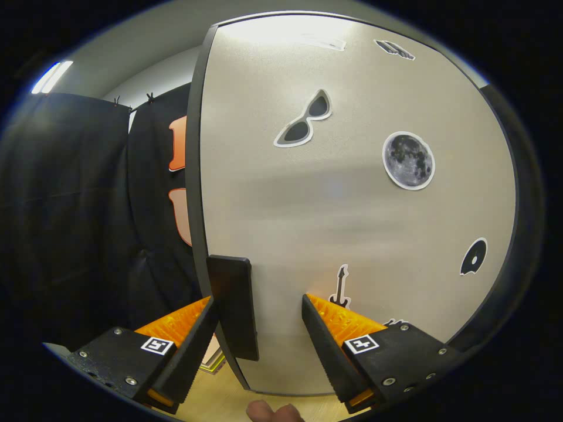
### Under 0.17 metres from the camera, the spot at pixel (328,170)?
Yes

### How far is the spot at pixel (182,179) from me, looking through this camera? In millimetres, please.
740 millimetres.

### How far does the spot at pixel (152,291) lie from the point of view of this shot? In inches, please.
30.1 inches, roughly.

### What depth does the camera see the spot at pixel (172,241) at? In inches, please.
The spot at pixel (172,241) sits about 30.5 inches away.

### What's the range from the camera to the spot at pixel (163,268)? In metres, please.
Roughly 0.796 metres from the viewpoint.

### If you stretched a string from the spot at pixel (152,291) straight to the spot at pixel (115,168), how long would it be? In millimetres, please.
That's roughly 793 millimetres.

